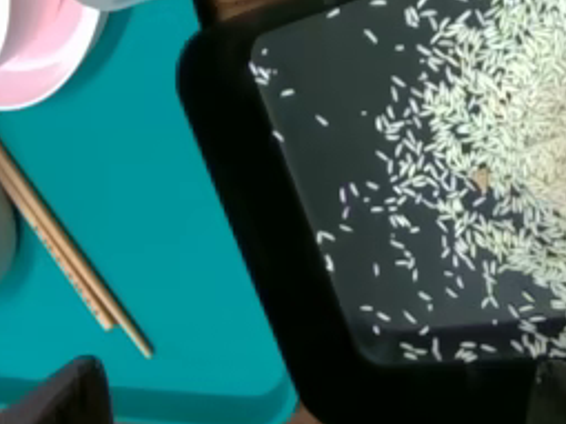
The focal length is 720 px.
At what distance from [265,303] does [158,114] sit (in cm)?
10.7

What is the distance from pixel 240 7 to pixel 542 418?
0.820ft

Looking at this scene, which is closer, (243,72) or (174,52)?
(243,72)

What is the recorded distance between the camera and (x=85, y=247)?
1.380 feet

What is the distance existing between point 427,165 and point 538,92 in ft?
0.181

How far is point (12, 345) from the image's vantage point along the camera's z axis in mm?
495

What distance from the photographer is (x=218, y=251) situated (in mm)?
372

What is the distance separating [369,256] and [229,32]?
4.60 inches

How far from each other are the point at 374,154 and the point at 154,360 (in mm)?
201

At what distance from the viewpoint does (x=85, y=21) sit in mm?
337

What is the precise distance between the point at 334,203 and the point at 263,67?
2.68 inches

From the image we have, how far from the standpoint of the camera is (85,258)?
42.3 cm

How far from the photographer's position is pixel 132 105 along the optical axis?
0.361 m

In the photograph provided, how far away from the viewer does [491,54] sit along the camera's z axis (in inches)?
10.29

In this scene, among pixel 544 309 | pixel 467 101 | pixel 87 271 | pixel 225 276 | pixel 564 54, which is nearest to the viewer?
pixel 564 54

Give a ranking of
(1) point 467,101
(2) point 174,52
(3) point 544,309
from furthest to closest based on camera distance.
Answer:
(2) point 174,52 → (3) point 544,309 → (1) point 467,101

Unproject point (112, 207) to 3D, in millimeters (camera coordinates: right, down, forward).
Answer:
(-92, -3, 397)

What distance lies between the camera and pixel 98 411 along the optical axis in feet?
0.317

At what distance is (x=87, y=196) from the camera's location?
404mm

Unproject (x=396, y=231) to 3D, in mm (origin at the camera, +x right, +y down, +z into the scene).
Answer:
(50, 8, 314)

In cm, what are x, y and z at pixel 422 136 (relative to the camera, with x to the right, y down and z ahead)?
(5.7, -3.1, 28.9)

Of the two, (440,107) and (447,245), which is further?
(447,245)

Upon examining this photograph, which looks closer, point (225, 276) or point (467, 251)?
point (467, 251)
